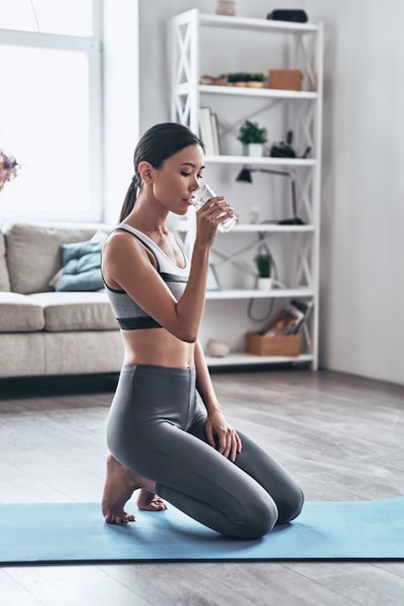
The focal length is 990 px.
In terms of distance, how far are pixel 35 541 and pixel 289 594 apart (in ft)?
2.23

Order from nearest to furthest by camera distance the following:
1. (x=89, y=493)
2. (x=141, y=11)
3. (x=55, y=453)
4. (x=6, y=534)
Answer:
(x=6, y=534)
(x=89, y=493)
(x=55, y=453)
(x=141, y=11)

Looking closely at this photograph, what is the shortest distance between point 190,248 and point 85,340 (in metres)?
0.91

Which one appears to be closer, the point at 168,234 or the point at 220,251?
the point at 168,234

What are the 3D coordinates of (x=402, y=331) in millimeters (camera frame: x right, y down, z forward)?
(1091, 157, 5363)

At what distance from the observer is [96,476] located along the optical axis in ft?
10.4

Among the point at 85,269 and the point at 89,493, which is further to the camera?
the point at 85,269

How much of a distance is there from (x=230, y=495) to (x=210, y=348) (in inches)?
133

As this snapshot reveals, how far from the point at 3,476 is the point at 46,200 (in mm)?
3134

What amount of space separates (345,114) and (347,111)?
2 centimetres

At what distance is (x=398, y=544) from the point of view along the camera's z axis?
2.41 metres

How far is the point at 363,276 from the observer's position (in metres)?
5.69

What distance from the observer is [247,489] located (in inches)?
93.8

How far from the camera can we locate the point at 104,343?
4.96m

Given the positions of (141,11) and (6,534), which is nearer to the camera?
(6,534)

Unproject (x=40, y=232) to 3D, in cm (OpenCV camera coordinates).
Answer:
(-89, -39, 545)

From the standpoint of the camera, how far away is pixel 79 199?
242 inches

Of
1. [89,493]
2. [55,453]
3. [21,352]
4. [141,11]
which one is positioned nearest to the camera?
[89,493]

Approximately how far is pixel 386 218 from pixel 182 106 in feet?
4.33

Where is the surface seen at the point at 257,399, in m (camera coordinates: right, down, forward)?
(0.27, 0.47, 4.78)

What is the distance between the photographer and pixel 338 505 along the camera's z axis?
2796 mm

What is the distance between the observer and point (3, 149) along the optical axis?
19.2ft

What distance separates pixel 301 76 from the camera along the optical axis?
5.84 metres
